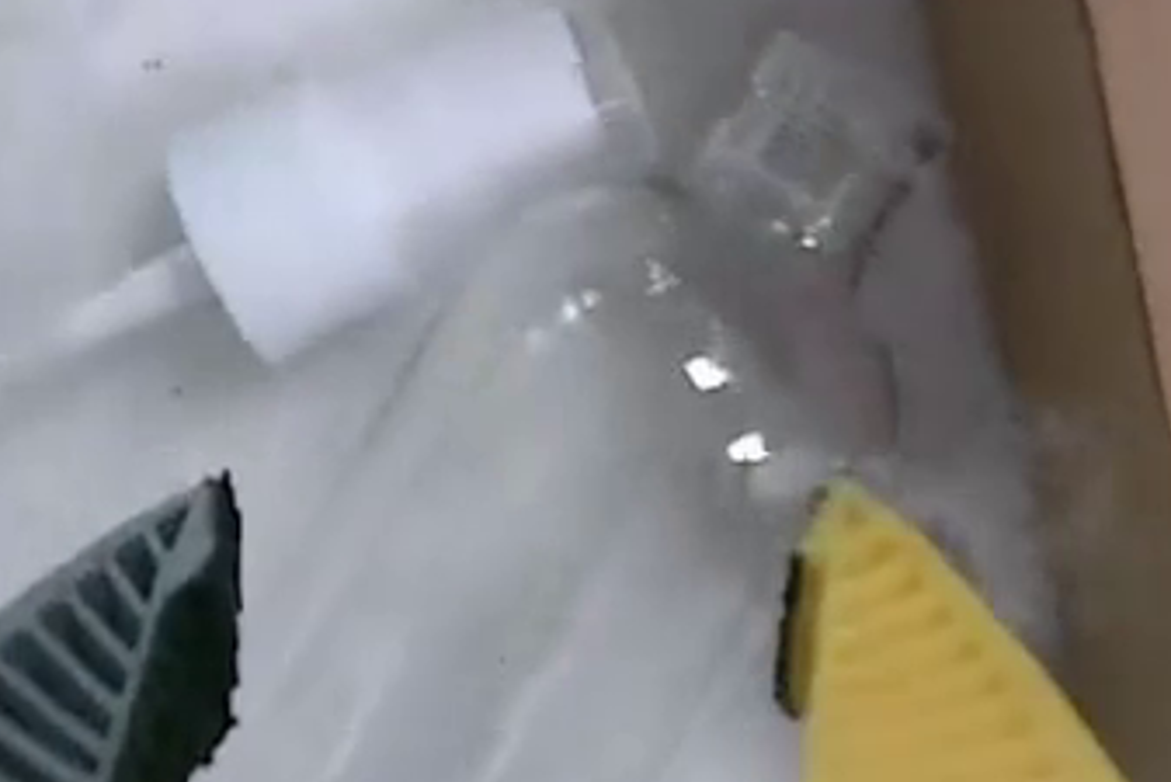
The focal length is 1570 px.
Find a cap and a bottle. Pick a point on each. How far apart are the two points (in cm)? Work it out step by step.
Cap: at (328, 199), depth: about 16.5 cm
Bottle: at (550, 547), depth: about 17.1 cm
Offset in the image plane: about 4.5 cm
Depth offset = 17.1 - 16.5 = 0.6 cm
Distance = sqrt(offset in the image plane^2 + depth offset^2) = sqrt(4.5^2 + 0.6^2) = 4.5 cm
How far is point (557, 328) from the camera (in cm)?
16.6
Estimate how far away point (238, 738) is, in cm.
18.0
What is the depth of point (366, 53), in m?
0.162
